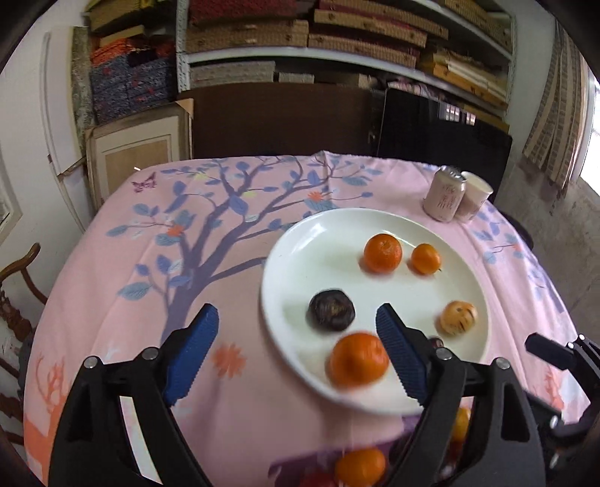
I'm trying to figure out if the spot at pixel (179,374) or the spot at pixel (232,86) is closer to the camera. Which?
the spot at pixel (179,374)
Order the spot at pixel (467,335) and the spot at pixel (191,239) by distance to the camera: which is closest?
the spot at pixel (467,335)
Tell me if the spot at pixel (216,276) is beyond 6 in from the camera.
yep
